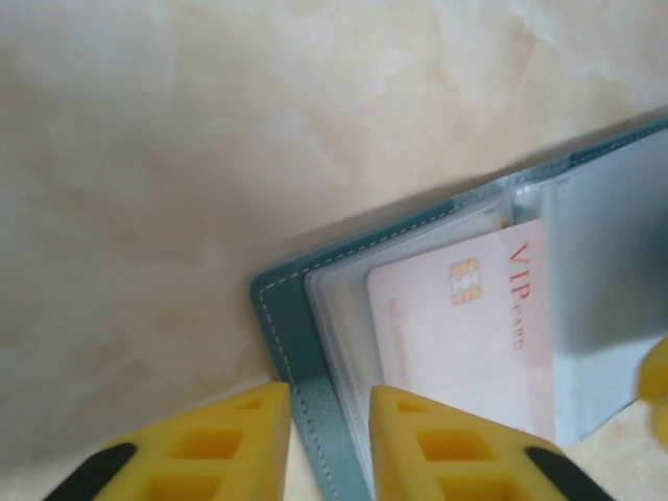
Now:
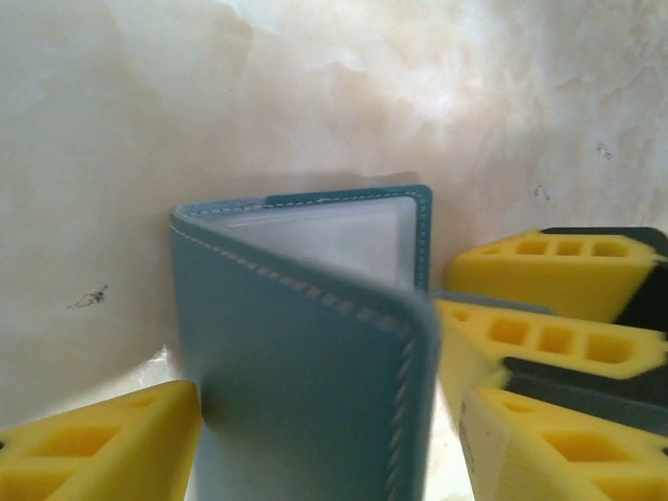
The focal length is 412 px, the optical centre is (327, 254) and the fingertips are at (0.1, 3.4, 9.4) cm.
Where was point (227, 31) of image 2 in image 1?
[516, 40]
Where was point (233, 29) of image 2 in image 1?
[521, 38]
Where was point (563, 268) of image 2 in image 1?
out of view
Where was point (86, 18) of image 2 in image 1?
[423, 26]
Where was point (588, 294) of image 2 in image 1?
out of view
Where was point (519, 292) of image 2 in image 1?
out of view
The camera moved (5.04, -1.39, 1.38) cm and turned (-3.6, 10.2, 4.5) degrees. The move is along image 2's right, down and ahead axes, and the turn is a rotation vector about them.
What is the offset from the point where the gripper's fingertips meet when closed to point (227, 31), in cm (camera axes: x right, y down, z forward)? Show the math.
Same point in image 1: (516, 40)
Lens distortion: small
Without the rotation = (516, 40) rotated by (3.6, -10.2, -4.5) degrees = (421, 9)
Parallax in x = 421 - 227 = 194 px
Pixels from centre = 421 - 327 = 94 px
Depth = (focal length * move right - pixels from centre * move ahead) / parallax = (412 * 5.04 - 94 * 1.38) / 194 = (2076.48 - 129.72) / 194 = 1946.76 / 194 = 10.0 cm
Right of the camera = (x - centre x) * depth / focal length = (227 - 327) * 10.0 / 412 = -2.4 cm
Down from the camera = (y - centre y) * depth / focal length = (31 - 254) * 10.0 / 412 = -5.4 cm
From the fingertips = (right, down, depth) - fingertips = (-2.4, -5.4, 10.0) - (0.1, 3.4, 9.4) = (-2.5, -8.8, 0.6) cm
Between the fingers? no
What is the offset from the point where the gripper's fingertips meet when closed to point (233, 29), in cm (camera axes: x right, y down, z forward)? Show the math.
Same point in image 1: (521, 38)
Lens distortion: small
Without the rotation = (521, 38) rotated by (3.6, -10.2, -4.5) degrees = (425, 7)
Parallax in x = 425 - 233 = 192 px
Pixels from centre = 425 - 327 = 98 px
Depth = (focal length * move right - pixels from centre * move ahead) / parallax = (412 * 5.04 - 98 * 1.38) / 192 = (2076.48 - 135.24) / 192 = 1941.24 / 192 = 10.1 cm
Right of the camera = (x - centre x) * depth / focal length = (233 - 327) * 10.1 / 412 = -2.3 cm
Down from the camera = (y - centre y) * depth / focal length = (29 - 254) * 10.1 / 412 = -5.5 cm
From the fingertips = (right, down, depth) - fingertips = (-2.3, -5.5, 10.1) - (0.1, 3.4, 9.4) = (-2.4, -8.9, 0.7) cm
Between the fingers? no
